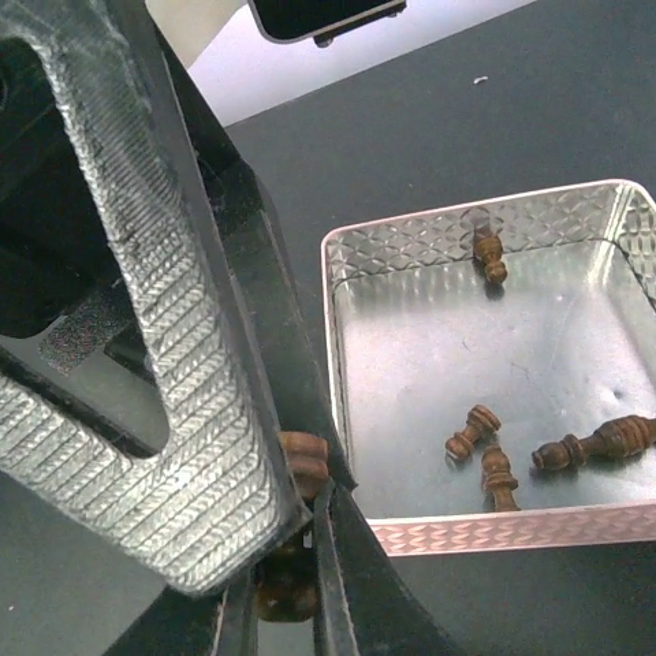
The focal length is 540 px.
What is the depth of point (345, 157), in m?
0.433
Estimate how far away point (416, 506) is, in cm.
25.4
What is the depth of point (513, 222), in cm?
30.8
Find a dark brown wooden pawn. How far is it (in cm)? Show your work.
Position in the image: (488, 246)
Edge pixels: (485, 235), (494, 284)
Size in pixels = √((494 - 485)² + (284 - 235)²) = 50 px
Physical size ≈ 3.0 cm
Depth = focal length × physical size / size in pixels = 540 × 3.0 / 50 = 32.4 cm
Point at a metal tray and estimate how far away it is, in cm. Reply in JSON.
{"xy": [592, 334], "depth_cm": 28.5}
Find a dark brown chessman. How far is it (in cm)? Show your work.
Position in the image: (622, 438)
Edge pixels: (606, 423), (618, 458)
Size in pixels = √((618 - 606)² + (458 - 423)²) = 37 px
Physical size ≈ 1.6 cm
Depth = focal length × physical size / size in pixels = 540 × 1.6 / 37 = 23.4 cm
